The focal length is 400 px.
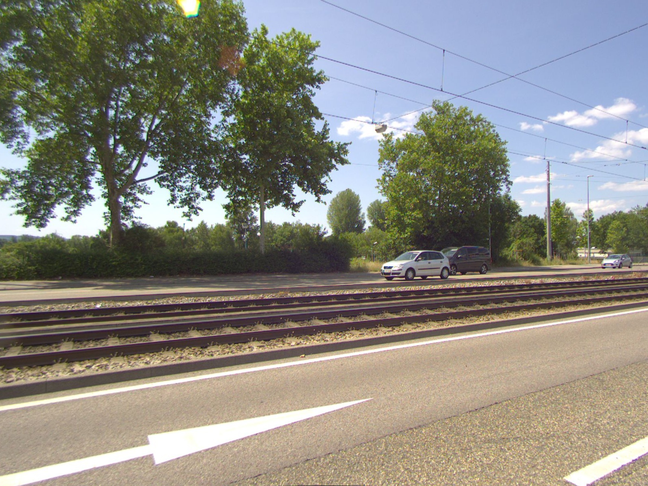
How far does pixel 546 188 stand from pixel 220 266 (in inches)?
1675

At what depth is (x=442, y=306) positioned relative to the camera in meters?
10.8

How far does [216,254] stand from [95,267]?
659 centimetres

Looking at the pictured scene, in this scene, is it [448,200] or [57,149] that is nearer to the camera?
[57,149]

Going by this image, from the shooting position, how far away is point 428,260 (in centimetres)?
1999

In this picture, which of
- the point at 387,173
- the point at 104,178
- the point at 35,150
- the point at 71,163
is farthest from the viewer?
the point at 387,173

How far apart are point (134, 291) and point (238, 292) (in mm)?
3290

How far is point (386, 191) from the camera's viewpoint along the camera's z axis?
3409cm

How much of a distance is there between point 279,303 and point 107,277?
13.9 metres

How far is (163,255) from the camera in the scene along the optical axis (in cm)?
2335

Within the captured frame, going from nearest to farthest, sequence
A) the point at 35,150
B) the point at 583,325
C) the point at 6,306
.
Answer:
the point at 583,325 < the point at 6,306 < the point at 35,150

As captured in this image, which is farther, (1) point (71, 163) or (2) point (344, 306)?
(1) point (71, 163)

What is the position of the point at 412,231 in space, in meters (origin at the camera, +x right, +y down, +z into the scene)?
(9.05, -1.13, 40.38)

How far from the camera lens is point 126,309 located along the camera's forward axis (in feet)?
32.3

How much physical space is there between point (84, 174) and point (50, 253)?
6159 mm

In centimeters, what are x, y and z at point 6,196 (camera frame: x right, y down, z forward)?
(-1702, -240, 2157)

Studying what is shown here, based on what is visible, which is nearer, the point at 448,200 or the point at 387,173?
the point at 448,200

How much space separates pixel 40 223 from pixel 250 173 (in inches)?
486

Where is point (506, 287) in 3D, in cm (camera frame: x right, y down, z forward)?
(687, 162, 1489)

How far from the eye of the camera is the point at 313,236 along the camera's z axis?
30.1 meters

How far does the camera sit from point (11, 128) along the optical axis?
75.9 feet

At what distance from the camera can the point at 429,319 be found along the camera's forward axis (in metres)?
8.40

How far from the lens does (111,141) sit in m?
22.0
